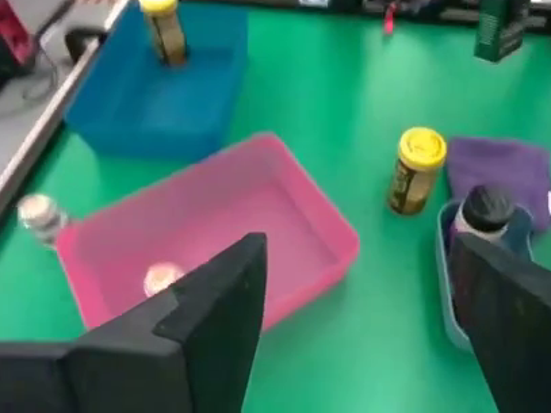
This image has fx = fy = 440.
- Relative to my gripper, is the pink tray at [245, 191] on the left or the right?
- I'd say left.
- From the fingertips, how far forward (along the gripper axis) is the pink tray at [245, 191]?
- 408mm along the approach axis.
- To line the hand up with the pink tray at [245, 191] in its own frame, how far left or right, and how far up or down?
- Shift 105mm left and 152mm down.
